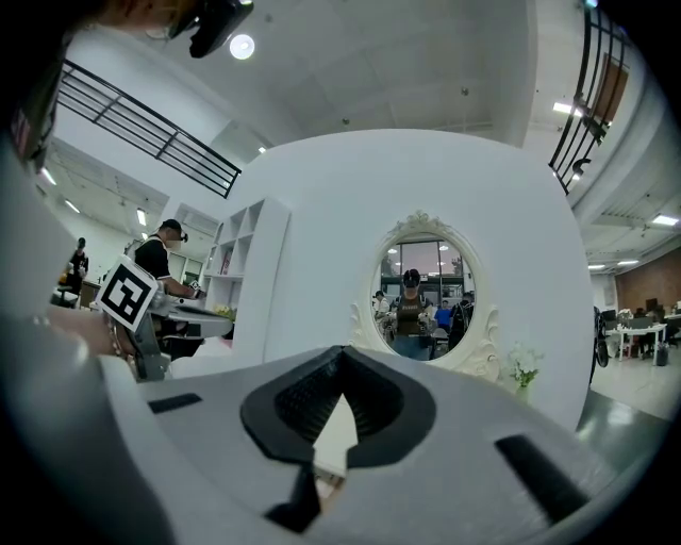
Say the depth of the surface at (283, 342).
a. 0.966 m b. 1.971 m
a.
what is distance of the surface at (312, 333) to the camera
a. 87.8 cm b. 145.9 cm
a.
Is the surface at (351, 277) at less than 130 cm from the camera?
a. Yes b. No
a.
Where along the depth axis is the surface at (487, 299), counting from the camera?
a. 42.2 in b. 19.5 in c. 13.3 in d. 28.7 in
b.
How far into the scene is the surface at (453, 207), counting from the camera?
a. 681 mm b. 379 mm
a.
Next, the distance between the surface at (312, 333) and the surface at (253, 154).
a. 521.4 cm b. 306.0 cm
a.
